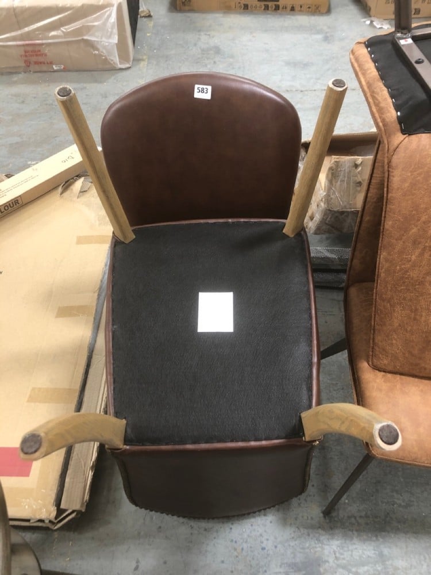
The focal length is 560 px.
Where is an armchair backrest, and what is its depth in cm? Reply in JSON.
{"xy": [201, 150], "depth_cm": 127.5}
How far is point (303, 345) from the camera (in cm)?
120.4
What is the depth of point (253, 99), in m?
1.202
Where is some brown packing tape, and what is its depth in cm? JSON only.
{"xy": [53, 395], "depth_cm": 150.8}
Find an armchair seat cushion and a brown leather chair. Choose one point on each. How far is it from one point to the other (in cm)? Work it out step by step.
Armchair seat cushion: at (211, 363), depth ~ 119.1 cm
Brown leather chair: at (162, 290), depth ~ 128.4 cm
Difference across the image ~ 19.0 cm
Depth difference = 128.4 - 119.1 = 9.3 cm
Total distance = sqrt(difference across the image**2 + depth difference**2) = sqrt(19.0**2 + 9.3**2) = 21.2 cm
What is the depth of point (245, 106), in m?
1.209
